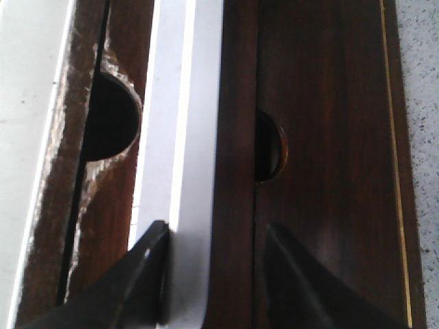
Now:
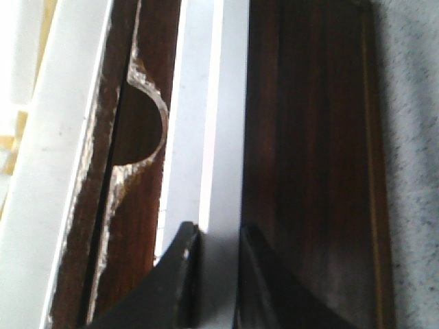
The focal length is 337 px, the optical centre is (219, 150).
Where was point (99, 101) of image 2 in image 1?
[71, 61]
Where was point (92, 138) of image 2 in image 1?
[63, 106]
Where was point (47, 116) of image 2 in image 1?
[6, 80]
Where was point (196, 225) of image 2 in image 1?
moved
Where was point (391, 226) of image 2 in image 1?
[417, 207]
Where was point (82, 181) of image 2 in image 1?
[52, 161]
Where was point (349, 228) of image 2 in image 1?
[372, 211]
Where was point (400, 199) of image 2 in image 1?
[428, 175]
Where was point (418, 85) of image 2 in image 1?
out of view
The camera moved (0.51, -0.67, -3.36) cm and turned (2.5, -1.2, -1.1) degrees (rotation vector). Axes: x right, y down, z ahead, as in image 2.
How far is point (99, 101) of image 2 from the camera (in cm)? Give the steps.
In image 1: (71, 61)
Lens distortion: small
Without the rotation = (71, 61) rotated by (-2.5, 1.2, 1.1) degrees = (82, 75)
Disparity in y = 75 - 101 = -26 px
Pixels from centre = 75 - 150 = -75 px
Depth = (focal length * move down - pixels from centre * move ahead) / disparity = (337 * (-0.67) - (-75) * (-3.36)) / (-26) = (-225.79 - 252) / (-26) = -477.79 / (-26) = 18.4 cm
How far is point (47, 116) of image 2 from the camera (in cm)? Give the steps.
In image 1: (6, 80)
Lens distortion: small
Without the rotation = (6, 80) rotated by (-2.5, 1.2, 1.1) degrees = (19, 92)
Disparity in x = 19 - 47 = -28 px
Pixels from centre = 19 - 219 = -200 px
Depth = (focal length * move right - pixels from centre * move ahead) / disparity = (337 * 0.51 - (-200) * (-3.36)) / (-28) = (171.87 - 672) / (-28) = -500.13 / (-28) = 17.9 cm
